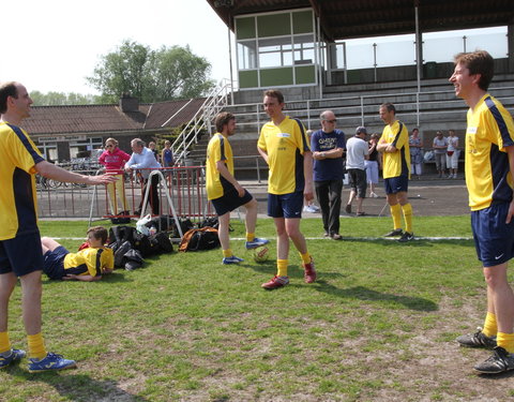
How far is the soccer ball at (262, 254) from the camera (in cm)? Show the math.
Edge pixels: (261, 246), (261, 262)
True span ≈ 21.3 cm
Span in the image = 262 - 246 = 16 px
Focal length ≈ 540 px
Distance = focal length · true span / span in the image = 540 · 21.3 / 16 = 718.9 cm
